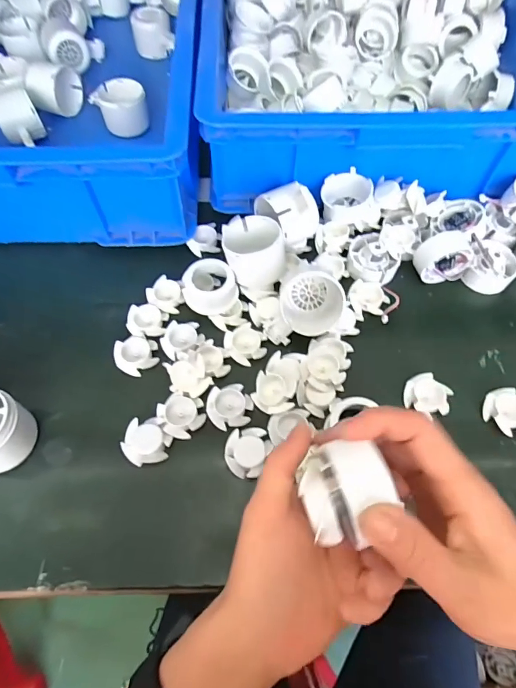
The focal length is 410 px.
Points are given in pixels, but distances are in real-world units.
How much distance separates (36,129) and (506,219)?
57.7 cm

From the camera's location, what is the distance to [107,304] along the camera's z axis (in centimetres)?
47.9

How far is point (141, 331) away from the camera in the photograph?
399 mm

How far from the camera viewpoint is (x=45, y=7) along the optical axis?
628 millimetres

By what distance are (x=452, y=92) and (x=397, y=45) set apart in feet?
0.354

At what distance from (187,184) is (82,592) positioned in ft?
1.330

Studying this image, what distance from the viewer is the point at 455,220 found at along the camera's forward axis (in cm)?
44.8

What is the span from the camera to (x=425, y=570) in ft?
0.591

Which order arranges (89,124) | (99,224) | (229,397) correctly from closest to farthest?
(229,397)
(99,224)
(89,124)

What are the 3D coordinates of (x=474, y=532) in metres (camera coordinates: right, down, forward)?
(0.101, 0.088, 0.190)

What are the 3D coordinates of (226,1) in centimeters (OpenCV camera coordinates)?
(-4.1, -44.1, 52.5)

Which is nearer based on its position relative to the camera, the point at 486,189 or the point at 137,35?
the point at 486,189

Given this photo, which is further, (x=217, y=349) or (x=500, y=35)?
(x=500, y=35)

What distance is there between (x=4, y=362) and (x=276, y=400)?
281mm

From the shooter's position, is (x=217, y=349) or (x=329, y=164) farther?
(x=329, y=164)

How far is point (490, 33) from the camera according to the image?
515mm

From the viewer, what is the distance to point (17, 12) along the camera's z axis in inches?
24.05

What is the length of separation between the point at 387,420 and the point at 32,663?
1038 mm

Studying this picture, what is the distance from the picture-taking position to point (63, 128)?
0.559 metres

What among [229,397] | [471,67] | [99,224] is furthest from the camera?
[471,67]

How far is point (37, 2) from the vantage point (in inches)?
24.86

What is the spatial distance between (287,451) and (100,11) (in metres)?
0.808

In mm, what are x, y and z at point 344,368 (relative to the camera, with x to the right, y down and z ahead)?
(81, 23, 385)
